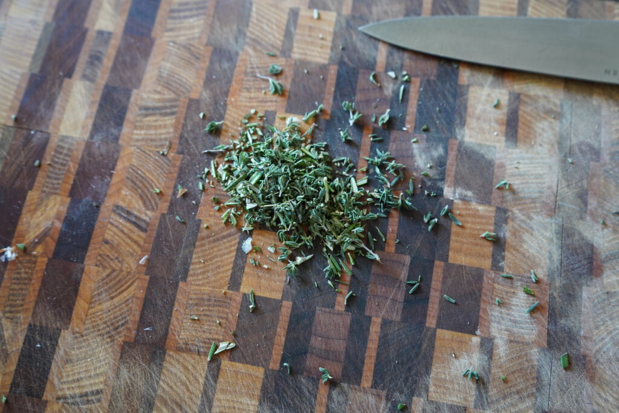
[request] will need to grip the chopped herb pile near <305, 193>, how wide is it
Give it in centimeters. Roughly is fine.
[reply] 11
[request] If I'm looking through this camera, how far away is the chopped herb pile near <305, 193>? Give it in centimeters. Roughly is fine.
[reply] 36
